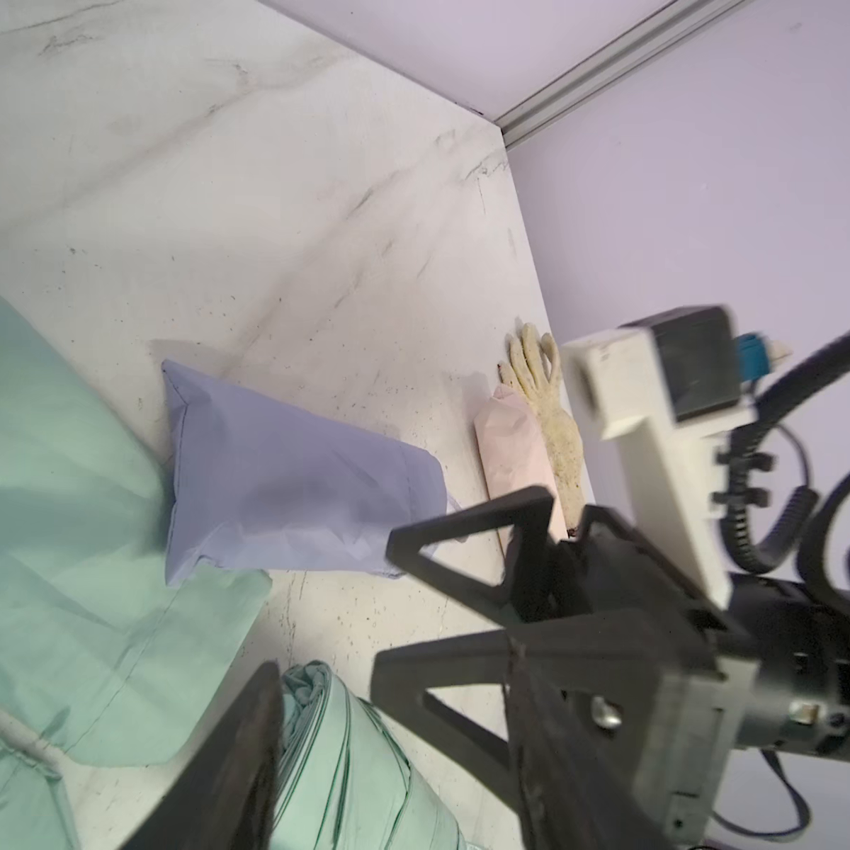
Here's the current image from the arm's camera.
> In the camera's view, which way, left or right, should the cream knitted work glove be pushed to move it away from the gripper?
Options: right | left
right
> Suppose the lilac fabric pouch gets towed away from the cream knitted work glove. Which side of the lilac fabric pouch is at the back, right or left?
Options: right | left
right
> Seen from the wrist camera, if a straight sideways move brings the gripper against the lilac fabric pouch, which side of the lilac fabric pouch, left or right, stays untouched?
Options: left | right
left
